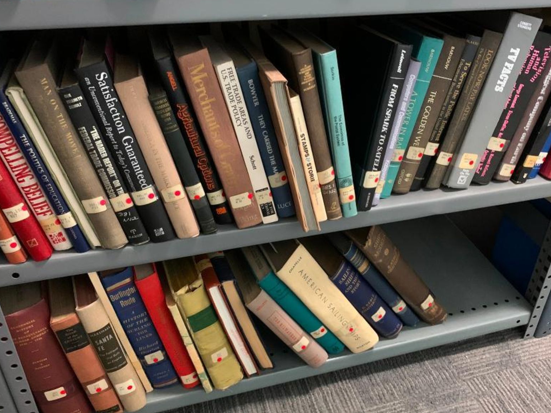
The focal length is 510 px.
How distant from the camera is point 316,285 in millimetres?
1007

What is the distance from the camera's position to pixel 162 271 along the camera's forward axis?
3.42ft

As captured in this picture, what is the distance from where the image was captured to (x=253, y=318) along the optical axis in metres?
1.10

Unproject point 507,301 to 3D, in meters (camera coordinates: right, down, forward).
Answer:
(0.59, 0.24, 1.28)

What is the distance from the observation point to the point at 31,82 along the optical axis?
2.28 feet

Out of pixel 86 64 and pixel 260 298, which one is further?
pixel 260 298

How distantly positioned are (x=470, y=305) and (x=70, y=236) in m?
0.95

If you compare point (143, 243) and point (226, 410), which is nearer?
point (143, 243)

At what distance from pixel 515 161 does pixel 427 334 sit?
1.48 feet

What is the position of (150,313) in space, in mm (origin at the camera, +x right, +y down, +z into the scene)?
(-235, 201, 968)

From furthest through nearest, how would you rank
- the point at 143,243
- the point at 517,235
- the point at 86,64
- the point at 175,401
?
the point at 517,235, the point at 175,401, the point at 143,243, the point at 86,64

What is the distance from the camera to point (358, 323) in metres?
1.09

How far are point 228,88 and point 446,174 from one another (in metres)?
0.49

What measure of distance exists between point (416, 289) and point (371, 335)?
5.6 inches

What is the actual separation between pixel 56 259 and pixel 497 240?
45.3 inches

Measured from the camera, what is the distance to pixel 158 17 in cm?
68

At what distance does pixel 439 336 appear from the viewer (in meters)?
1.19

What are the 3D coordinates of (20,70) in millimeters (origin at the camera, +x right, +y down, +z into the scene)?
(-338, -181, 683)

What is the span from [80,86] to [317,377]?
85cm

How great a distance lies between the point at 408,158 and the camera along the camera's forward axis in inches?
38.0

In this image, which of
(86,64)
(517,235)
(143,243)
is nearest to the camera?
(86,64)

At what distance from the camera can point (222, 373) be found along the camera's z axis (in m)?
1.06

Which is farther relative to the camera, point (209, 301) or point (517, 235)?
point (517, 235)
